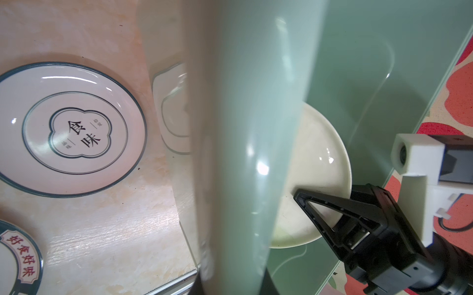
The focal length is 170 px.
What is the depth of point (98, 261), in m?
0.280
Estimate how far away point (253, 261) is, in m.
0.066
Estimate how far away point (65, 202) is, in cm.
24.8
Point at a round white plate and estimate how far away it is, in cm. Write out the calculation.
Pixel: (73, 124)
Endpoints: (73, 64), (73, 196)
Size in the image = 196 - 64 = 132 px
True size ~ 18.2 cm
Distance = focal length * true size / size in the image = 170 * 18.2 / 132 = 23.4 cm
